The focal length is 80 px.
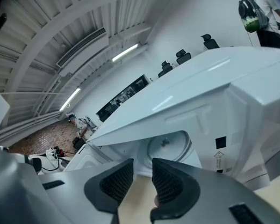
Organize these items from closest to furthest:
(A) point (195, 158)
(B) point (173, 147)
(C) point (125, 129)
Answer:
(C) point (125, 129), (A) point (195, 158), (B) point (173, 147)

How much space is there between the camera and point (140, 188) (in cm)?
24.2

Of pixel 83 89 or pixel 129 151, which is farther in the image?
pixel 83 89

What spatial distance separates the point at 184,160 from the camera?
7.88 inches

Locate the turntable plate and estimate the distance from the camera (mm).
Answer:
(168, 142), 304 mm

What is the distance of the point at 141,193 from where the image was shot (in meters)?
0.222

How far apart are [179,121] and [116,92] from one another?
4.324 metres

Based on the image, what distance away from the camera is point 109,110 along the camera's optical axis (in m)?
4.217

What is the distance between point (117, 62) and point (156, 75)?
7.162 feet

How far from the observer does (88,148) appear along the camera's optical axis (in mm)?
235

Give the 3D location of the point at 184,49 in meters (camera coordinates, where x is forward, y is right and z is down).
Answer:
(2.252, 1.513, -2.201)

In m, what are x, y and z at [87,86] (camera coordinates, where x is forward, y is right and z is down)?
(3.424, -2.479, -1.253)

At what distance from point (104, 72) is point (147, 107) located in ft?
13.871

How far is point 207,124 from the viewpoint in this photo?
0.179 ft

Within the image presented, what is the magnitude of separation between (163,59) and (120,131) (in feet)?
14.040

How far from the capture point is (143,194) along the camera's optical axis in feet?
0.699

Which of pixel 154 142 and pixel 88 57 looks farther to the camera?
pixel 88 57

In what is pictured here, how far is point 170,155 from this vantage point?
25.2cm
